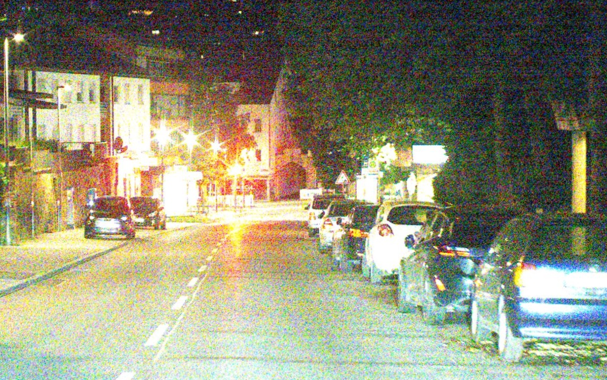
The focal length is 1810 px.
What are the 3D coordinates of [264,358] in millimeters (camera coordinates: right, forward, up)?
(-359, 16663, -1549)

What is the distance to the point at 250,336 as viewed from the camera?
19.1 meters

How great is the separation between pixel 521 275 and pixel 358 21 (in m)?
25.6

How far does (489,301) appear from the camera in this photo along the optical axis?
1967 cm

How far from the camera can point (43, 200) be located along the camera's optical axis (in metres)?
63.0

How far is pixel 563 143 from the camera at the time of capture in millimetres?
42247

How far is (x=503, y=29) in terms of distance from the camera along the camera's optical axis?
3331 centimetres

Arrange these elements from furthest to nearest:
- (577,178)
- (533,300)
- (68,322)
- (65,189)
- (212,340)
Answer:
(65,189)
(577,178)
(68,322)
(212,340)
(533,300)

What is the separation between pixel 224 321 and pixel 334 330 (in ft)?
5.72

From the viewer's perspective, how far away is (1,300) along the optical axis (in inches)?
1069

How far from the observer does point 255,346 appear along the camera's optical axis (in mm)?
18115

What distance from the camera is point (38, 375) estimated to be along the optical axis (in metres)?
15.3

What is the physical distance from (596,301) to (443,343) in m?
2.36

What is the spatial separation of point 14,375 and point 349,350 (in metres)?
3.81

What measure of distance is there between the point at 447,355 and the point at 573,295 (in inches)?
55.2

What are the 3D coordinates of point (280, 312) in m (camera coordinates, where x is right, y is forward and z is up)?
(-0.29, 23.22, -1.57)

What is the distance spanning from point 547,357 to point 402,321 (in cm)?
459

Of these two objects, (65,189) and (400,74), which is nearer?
(400,74)

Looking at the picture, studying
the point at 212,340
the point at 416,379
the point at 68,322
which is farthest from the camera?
the point at 68,322

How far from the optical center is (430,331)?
20.5 metres

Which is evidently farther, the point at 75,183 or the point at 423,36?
the point at 75,183

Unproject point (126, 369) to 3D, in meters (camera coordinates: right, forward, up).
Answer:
(-1.56, 15.82, -1.57)

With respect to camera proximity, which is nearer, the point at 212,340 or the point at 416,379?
the point at 416,379
